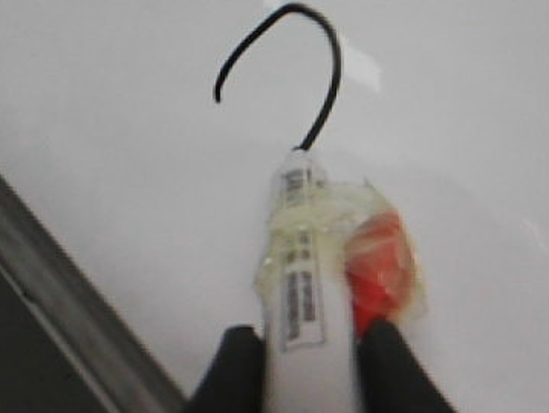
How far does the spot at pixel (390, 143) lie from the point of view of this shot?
It's about 19.1 cm away.
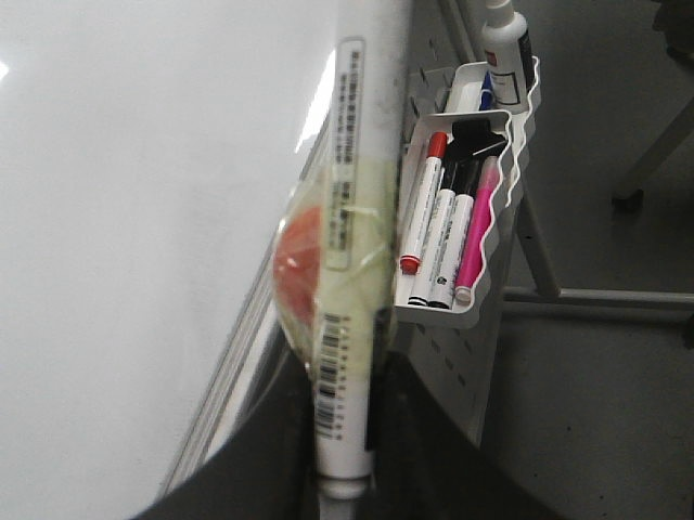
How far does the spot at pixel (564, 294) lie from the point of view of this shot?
It's about 102.1 cm away.
